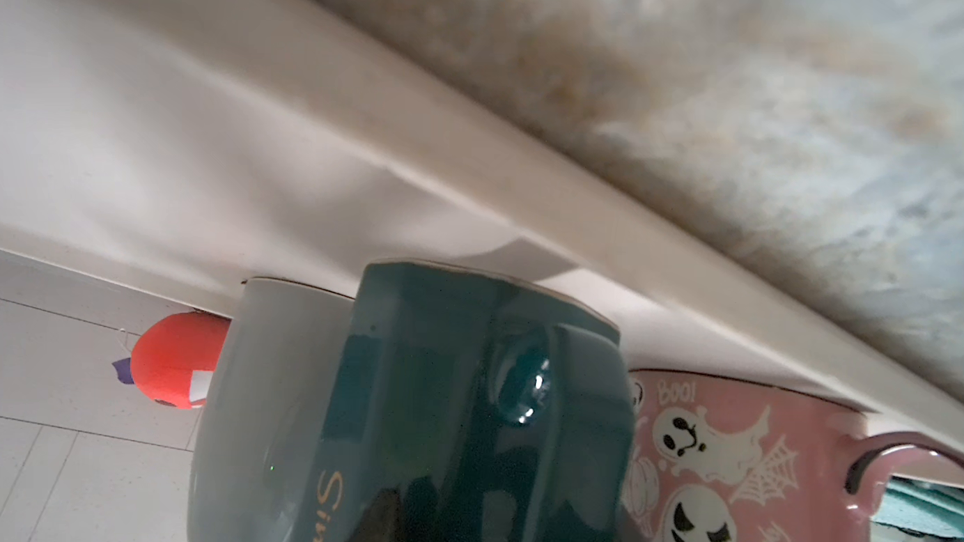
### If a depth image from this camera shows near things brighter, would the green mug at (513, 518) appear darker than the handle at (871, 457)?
No.

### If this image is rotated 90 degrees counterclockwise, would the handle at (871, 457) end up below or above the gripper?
Above.

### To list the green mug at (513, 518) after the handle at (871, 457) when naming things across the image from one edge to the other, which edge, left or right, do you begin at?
Right.

